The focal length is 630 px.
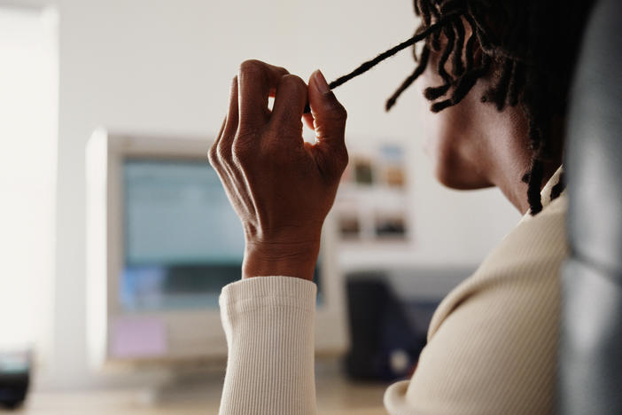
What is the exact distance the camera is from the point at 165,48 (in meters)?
1.51

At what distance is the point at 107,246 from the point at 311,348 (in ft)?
2.33

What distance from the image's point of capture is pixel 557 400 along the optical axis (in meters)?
0.30

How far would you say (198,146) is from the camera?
4.19 ft

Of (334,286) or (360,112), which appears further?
(360,112)

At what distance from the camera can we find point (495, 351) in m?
0.38

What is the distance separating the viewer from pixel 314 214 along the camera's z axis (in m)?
0.57

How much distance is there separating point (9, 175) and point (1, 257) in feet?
0.62

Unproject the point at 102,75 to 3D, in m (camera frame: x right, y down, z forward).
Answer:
(-0.48, -0.30, 1.46)

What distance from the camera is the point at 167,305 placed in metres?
1.20

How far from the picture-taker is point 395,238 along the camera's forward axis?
1.67 m

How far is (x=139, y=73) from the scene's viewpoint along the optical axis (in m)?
1.49

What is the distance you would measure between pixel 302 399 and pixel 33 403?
2.77 feet

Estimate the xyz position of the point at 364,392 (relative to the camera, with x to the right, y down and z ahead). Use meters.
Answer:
(0.10, 0.36, 1.21)

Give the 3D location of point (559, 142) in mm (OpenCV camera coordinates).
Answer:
(206, -54, 523)

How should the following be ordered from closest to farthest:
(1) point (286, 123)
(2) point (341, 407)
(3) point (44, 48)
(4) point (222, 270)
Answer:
(1) point (286, 123)
(2) point (341, 407)
(4) point (222, 270)
(3) point (44, 48)

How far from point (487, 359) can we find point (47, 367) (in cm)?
124

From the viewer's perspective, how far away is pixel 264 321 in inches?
21.3

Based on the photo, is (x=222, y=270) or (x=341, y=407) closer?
(x=341, y=407)

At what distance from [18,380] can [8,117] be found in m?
0.62

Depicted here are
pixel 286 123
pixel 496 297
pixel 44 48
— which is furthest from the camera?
pixel 44 48

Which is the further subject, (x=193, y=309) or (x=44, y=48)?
(x=44, y=48)

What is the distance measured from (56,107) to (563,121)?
1.22 meters
